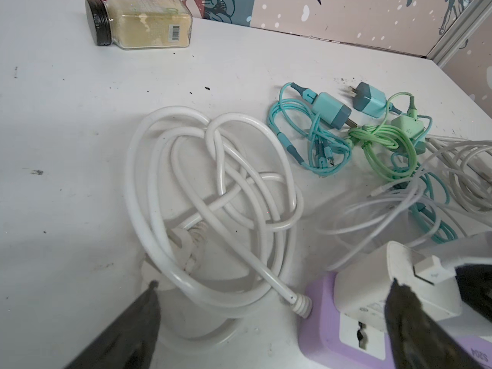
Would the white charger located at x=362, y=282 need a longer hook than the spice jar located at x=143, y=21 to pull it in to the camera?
No.

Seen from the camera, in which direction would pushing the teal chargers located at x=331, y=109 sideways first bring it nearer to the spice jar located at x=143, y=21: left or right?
Left.

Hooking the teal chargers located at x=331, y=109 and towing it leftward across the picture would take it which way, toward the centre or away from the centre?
Toward the centre.

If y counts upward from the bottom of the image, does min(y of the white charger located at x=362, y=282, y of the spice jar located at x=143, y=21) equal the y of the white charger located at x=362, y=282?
Yes.

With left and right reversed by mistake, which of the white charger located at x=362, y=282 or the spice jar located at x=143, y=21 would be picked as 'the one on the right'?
The spice jar.

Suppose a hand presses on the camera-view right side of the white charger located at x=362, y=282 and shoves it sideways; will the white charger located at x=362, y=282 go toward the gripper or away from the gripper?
Toward the gripper.

